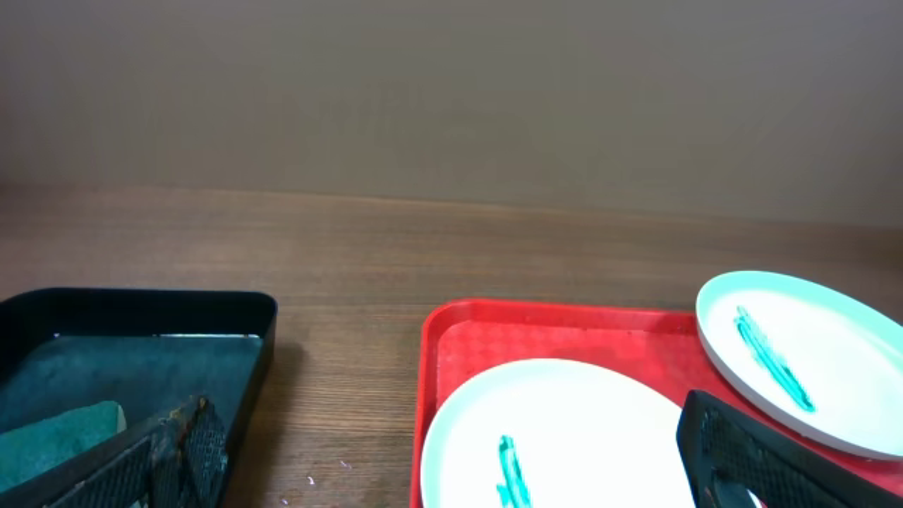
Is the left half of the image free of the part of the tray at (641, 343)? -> yes
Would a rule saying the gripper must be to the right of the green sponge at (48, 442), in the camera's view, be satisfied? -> yes
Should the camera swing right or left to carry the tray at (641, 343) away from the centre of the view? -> left
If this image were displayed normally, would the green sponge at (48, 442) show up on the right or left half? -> left
